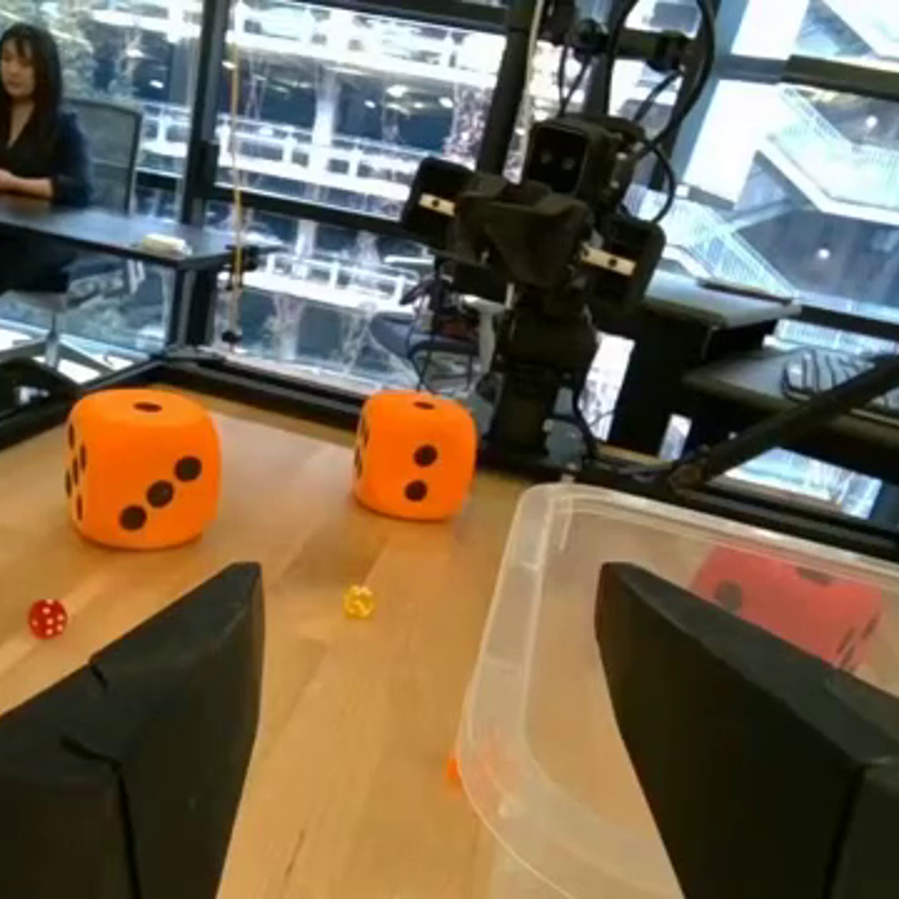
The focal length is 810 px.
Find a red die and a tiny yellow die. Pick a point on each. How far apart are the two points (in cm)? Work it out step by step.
Red die: pixel (810, 608), depth: about 28.6 cm
Tiny yellow die: pixel (360, 600), depth: about 41.8 cm
Offset across the image: about 16.0 cm
Depth offset = 41.8 - 28.6 = 13.2 cm
Straight-line distance = sqrt(offset across the image^2 + depth offset^2) = sqrt(16.0^2 + 13.2^2) = 20.7 cm
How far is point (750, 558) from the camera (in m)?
0.288
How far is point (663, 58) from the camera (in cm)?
54.2
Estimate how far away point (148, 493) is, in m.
0.453
